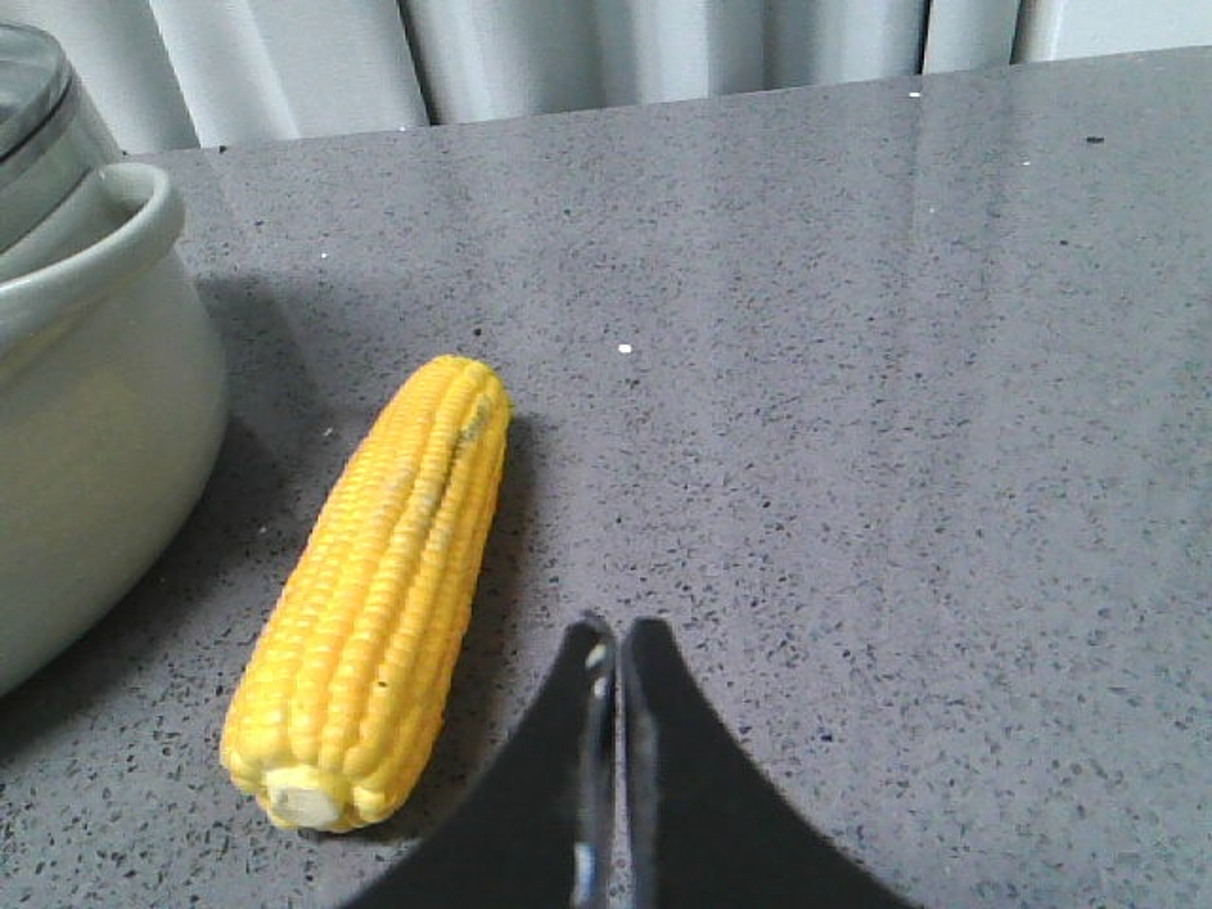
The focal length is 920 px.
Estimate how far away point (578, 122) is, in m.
0.55
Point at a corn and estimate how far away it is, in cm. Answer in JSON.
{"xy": [334, 714], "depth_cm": 20.5}
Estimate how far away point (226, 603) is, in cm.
29.3
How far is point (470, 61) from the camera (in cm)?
55.3
